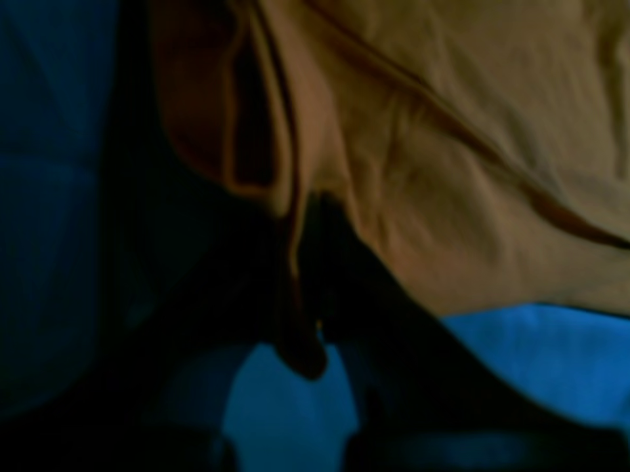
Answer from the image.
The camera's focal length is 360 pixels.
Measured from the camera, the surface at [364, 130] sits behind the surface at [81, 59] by 54 millimeters.
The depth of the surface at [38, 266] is 83 millimeters.
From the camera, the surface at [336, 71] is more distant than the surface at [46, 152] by 46 millimeters.
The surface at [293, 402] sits 128 millimeters from the camera.
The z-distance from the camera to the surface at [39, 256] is 83 millimeters.
